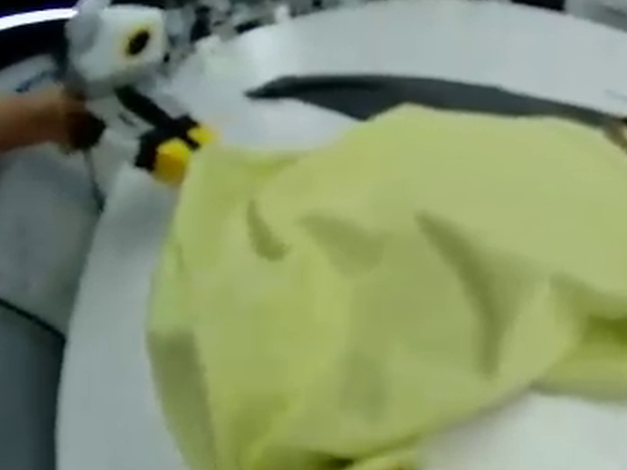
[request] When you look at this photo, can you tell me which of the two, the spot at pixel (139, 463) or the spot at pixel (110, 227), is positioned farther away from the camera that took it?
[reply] the spot at pixel (110, 227)
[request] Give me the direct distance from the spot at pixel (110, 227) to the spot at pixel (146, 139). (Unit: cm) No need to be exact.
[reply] 12 cm
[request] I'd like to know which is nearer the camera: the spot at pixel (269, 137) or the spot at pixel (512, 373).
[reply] the spot at pixel (512, 373)
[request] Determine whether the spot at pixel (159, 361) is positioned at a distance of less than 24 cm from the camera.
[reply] yes
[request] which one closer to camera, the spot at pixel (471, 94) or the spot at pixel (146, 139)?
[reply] the spot at pixel (146, 139)
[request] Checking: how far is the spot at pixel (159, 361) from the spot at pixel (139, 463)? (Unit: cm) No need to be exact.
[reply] 5 cm
